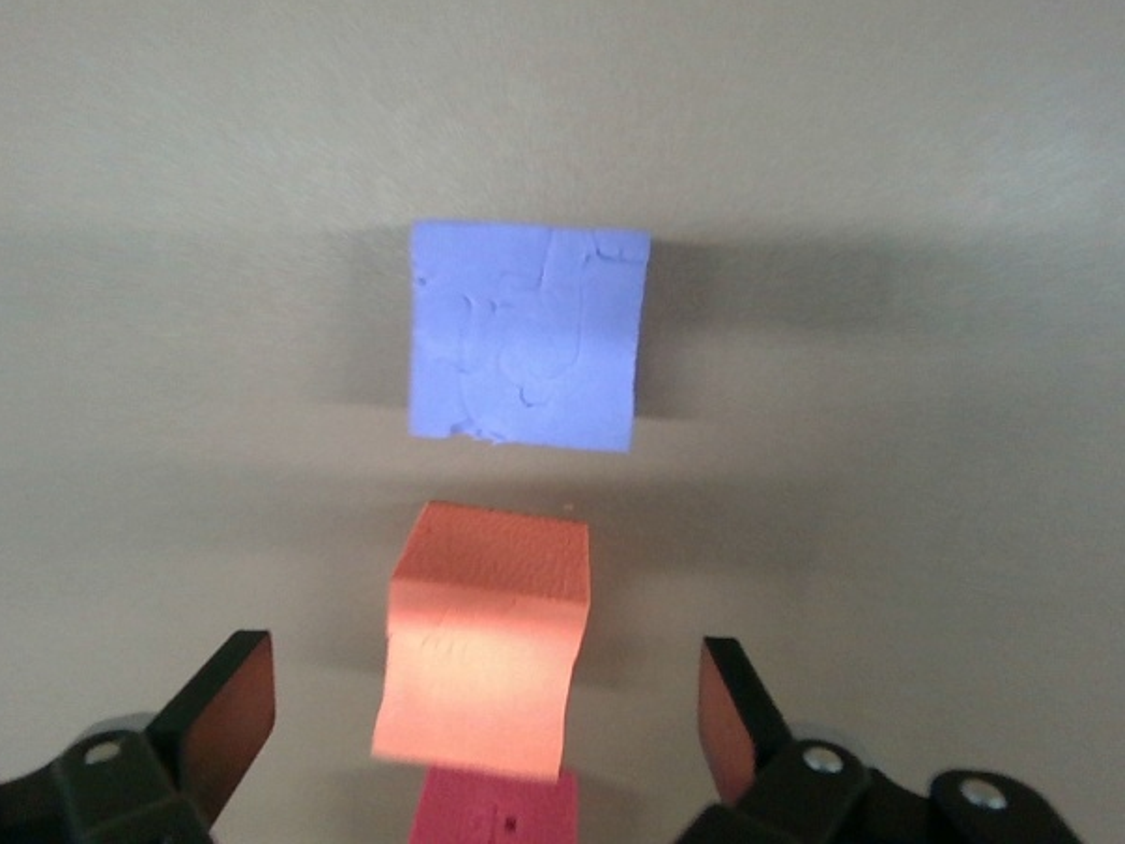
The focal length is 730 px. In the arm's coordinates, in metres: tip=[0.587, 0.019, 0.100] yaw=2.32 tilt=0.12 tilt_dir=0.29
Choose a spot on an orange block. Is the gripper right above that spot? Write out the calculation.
Orange block: pixel (490, 643)
Spot straight below the gripper: (510, 560)
Offset right in the image ≈ -0.006 m
Offset up in the image ≈ -0.019 m
Image right, in the arm's axes = (cos(yaw), sin(yaw)) = (cos(2.32), sin(2.32)) = (-0.681, 0.732)
Image up, in the arm's axes = (-sin(yaw), cos(yaw)) = (-0.732, -0.681)
Move = offset right * image right + offset up * image up = -0.006 * (-0.681, 0.732) + (-0.019) * (-0.732, -0.681) = (0.018, 0.009) m
Target = tip + move = (0.587, 0.019) + (0.018, 0.009) = (0.605, 0.028) m
Length of the move = sqrt(0.018^2 + 0.009^2) = 0.02012 m
Lined up (within 0.02 m)? 0.02012 >= 0.02, so no
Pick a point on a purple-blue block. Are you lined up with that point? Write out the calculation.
Purple-blue block: pixel (527, 335)
Spot straight below the gripper: (510, 560)
Offset right in the image ≈ 0.008 m
Offset up in the image ≈ 0.073 m
Image right, in the arm's axes = (cos(yaw), sin(yaw)) = (cos(2.32), sin(2.32)) = (-0.681, 0.732)
Image up, in the arm's axes = (-sin(yaw), cos(yaw)) = (-0.732, -0.681)
Move = offset right * image right + offset up * image up = 0.008 * (-0.681, 0.732) + 0.073 * (-0.732, -0.681) = (-0.059, -0.044) m
Target = tip + move = (0.587, 0.019) + (-0.059, -0.044) = (0.528, -0.025) m
Length of the move = sqrt((-0.059)^2 + (-0.044)^2) = 0.074 m
Lined up (within 0.02 m)? 0.074 >= 0.02, so no
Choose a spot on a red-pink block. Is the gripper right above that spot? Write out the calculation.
Red-pink block: pixel (492, 811)
Spot straight below the gripper: (510, 560)
Offset right in the image ≈ -0.012 m
Offset up in the image ≈ -0.110 m
Image right, in the arm's axes = (cos(yaw), sin(yaw)) = (cos(2.32), sin(2.32)) = (-0.681, 0.732)
Image up, in the arm's axes = (-sin(yaw), cos(yaw)) = (-0.732, -0.681)
Move = offset right * image right + offset up * image up = -0.012 * (-0.681, 0.732) + (-0.110) * (-0.732, -0.681) = (0.089, 0.066) m
Target = tip + move = (0.587, 0.019) + (0.089, 0.066) = (0.676, 0.085) m
Length of the move = sqrt(0.089^2 + 0.066^2) = 0.111 m
Lined up (within 0.02 m)? 0.111 >= 0.02, so no
